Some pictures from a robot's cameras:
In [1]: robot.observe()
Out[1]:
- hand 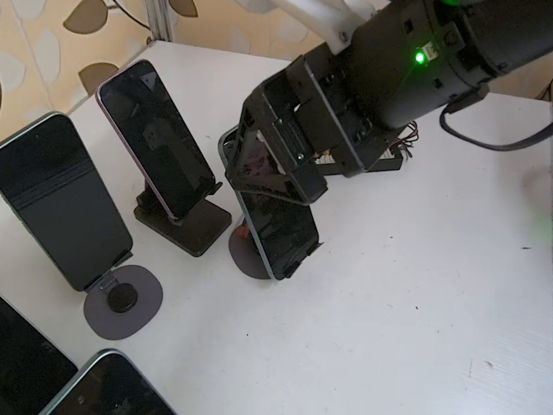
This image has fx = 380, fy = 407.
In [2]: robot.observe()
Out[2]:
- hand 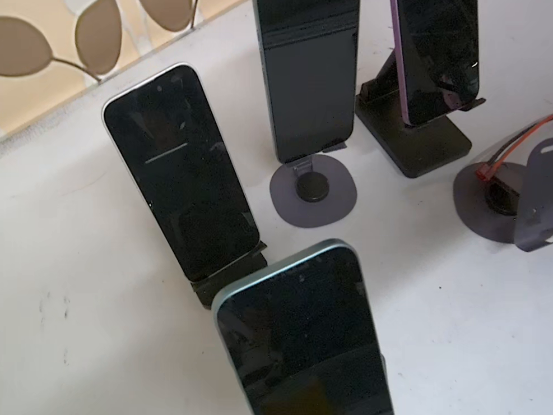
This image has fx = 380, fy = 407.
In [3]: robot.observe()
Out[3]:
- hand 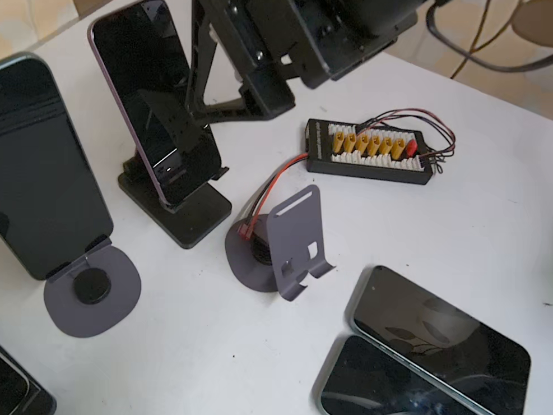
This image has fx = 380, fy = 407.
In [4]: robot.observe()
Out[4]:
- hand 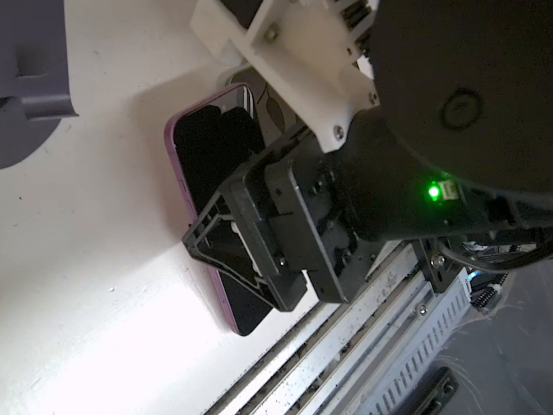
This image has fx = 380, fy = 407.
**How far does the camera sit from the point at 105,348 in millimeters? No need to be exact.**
204 mm

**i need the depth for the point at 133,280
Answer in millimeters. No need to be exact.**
219 mm

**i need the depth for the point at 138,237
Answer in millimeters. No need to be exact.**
224 mm

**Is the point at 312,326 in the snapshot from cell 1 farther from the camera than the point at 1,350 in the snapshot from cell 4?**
yep

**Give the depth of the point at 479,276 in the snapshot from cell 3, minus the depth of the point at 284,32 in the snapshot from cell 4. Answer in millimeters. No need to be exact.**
244 mm

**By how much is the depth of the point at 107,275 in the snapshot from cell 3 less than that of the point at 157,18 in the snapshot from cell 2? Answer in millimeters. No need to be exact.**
211 mm

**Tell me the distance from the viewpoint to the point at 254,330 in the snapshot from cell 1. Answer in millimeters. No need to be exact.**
366 mm

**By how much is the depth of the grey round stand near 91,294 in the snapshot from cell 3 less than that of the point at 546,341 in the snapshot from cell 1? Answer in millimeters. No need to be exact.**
63 mm

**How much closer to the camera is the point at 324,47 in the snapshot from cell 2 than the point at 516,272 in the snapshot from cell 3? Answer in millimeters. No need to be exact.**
137 mm

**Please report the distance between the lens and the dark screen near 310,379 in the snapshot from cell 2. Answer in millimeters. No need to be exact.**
187 mm

